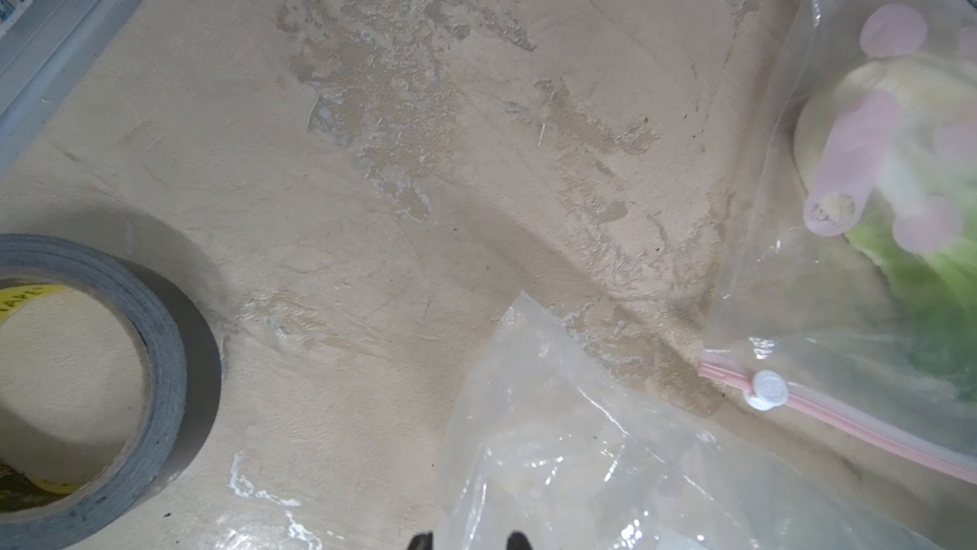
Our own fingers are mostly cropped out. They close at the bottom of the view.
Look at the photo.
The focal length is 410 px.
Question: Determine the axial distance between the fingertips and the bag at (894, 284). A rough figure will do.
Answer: ~16 cm

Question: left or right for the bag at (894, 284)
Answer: right

